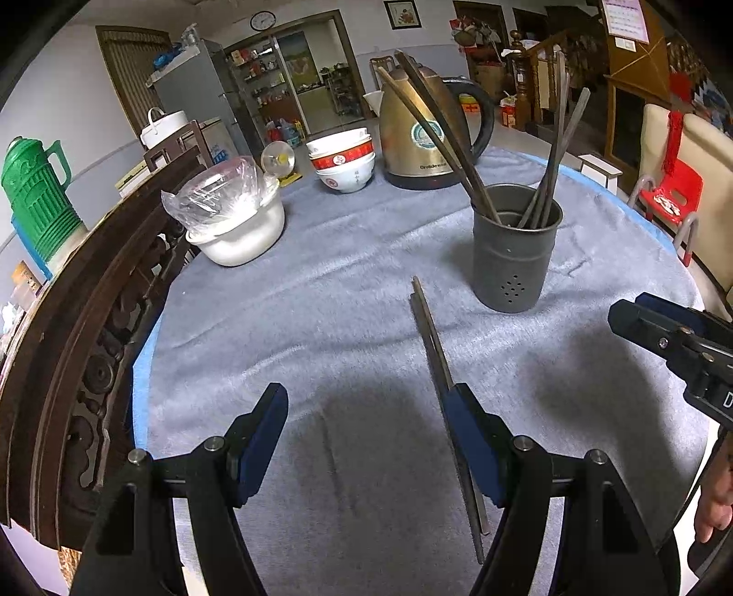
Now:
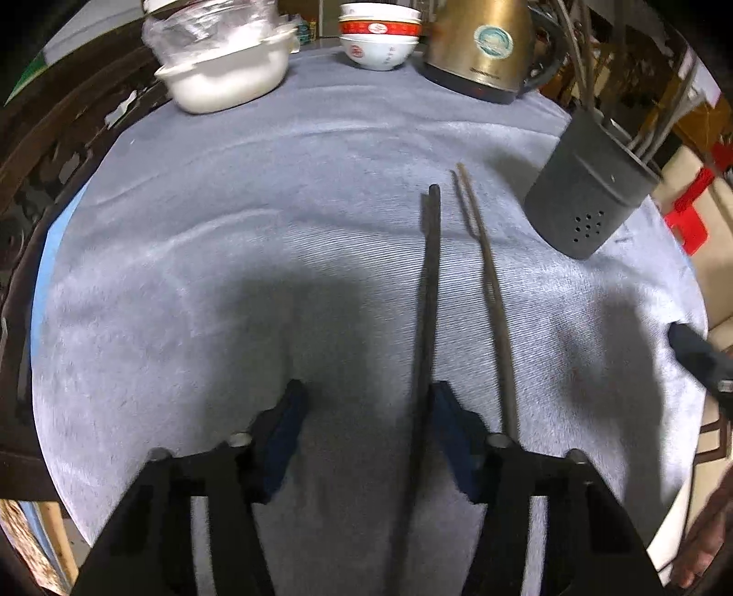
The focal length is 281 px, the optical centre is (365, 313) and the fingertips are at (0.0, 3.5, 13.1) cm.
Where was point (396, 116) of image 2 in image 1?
[372, 242]
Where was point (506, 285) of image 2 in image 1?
[457, 357]
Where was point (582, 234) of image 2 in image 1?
[512, 295]
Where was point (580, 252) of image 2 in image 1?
[520, 307]
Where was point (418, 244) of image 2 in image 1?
[392, 349]
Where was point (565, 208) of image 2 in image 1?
[493, 282]
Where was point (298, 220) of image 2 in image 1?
[320, 350]
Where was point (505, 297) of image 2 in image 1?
[455, 365]
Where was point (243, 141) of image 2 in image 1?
[272, 291]
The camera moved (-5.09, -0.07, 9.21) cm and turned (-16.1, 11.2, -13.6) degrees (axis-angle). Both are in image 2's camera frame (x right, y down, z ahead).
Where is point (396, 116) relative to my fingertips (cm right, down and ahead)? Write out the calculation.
Same point in image 1: (372, 242)
Lens distortion: too large to triangulate
Depth by eye ≈ 21.1 cm
Right of the camera ≈ 2.9 cm
Down from the camera ≈ -18.1 cm
From the fingertips = (right, down, depth) − fingertips = (2.9, -18.1, 21.1) − (0.0, 3.5, 13.1) = (2.9, -21.6, 8.0) cm
Between the fingers? no
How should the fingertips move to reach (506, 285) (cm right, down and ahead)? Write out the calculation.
Same point in image 1: (457, 357)
Lens distortion: too large to triangulate
Depth by eye ≈ 14.1 cm
Right of the camera ≈ 7.9 cm
Down from the camera ≈ -1.6 cm
From the fingertips = (right, down, depth) − fingertips = (7.9, -1.6, 14.1) − (0.0, 3.5, 13.1) = (7.9, -5.1, 1.0) cm
Between the fingers? no
